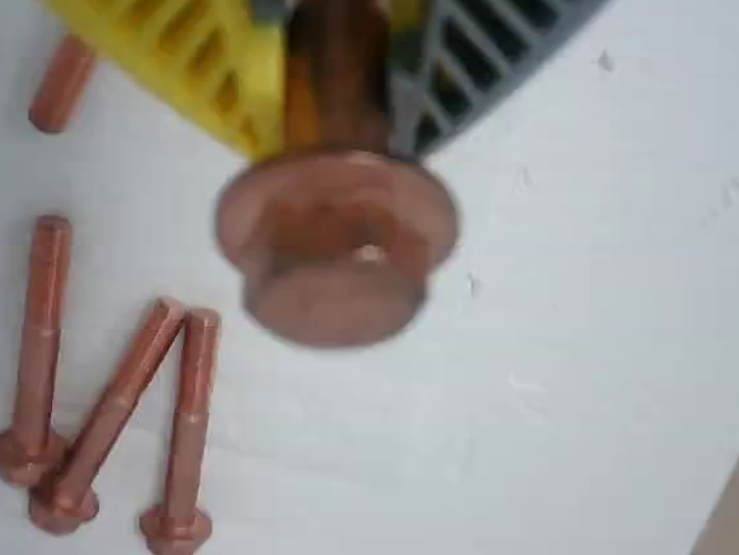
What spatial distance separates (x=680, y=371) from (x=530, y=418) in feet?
0.236

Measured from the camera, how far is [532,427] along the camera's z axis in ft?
0.861

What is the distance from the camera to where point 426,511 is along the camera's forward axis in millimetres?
257

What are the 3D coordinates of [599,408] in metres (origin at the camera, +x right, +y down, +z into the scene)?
(0.101, 0.058, 0.267)

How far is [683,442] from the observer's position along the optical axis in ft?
0.880

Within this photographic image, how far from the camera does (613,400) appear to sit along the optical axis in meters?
0.267

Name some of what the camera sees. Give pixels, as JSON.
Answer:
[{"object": "copper bolt", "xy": [333, 253]}]

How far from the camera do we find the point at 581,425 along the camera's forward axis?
0.266 metres

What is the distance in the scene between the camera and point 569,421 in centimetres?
26.5

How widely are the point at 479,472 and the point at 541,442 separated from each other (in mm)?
30

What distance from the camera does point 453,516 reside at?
259 millimetres

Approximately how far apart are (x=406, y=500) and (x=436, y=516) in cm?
1.6

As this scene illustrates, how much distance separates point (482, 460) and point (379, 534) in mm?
54

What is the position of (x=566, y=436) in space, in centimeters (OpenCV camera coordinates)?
(8.6, 7.0, 26.6)

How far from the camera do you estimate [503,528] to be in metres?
0.260
